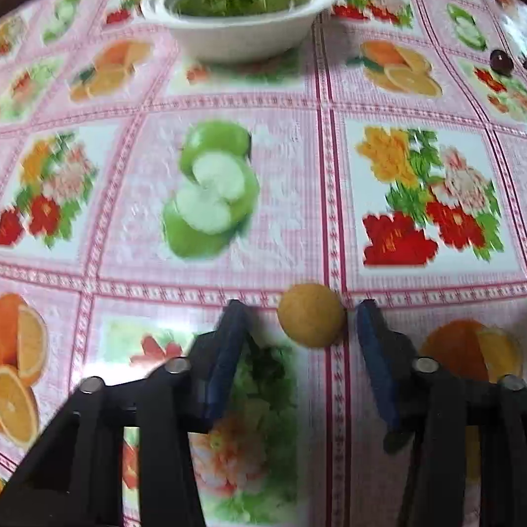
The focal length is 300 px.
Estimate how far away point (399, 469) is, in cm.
9.7
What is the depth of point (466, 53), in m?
0.248
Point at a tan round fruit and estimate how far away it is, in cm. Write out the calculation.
Position in the image: (311, 313)
Opposite edges: (278, 315), (345, 315)
Apparent size = 345 − 278 = 67 px
Physical size ≈ 2.6 cm
Depth = focal length × physical size / apparent size = 300 × 2.6 / 67 = 11.6 cm
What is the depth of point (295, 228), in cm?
14.6
